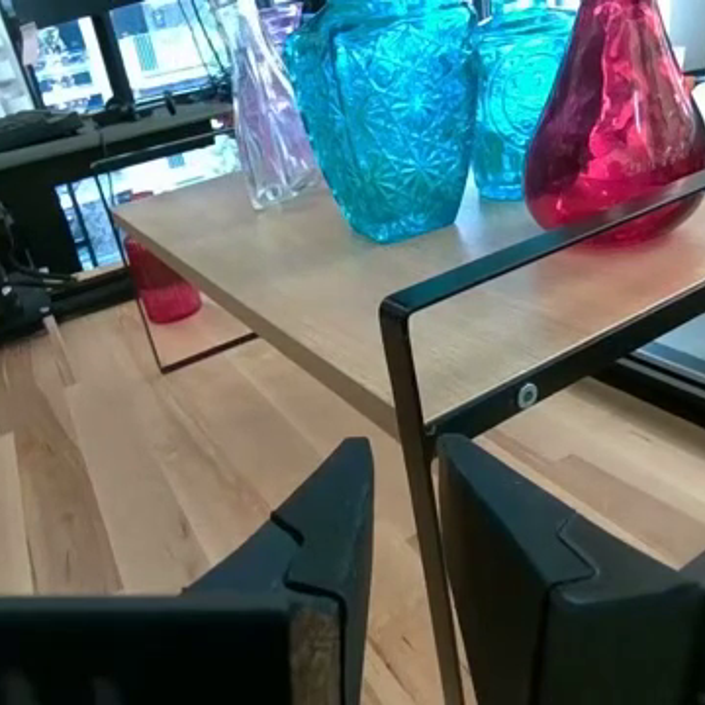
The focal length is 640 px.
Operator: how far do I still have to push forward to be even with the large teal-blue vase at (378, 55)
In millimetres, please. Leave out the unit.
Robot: 185
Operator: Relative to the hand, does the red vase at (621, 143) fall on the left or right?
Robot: right
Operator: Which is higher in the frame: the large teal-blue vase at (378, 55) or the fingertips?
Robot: the large teal-blue vase at (378, 55)
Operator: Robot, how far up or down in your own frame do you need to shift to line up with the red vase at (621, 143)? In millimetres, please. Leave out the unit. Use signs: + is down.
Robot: -46
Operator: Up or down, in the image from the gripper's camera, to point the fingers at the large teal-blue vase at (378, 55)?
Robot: up
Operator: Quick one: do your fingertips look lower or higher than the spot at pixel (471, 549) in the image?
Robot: higher
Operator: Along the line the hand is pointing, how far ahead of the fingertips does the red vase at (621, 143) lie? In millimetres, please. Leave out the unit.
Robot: 144
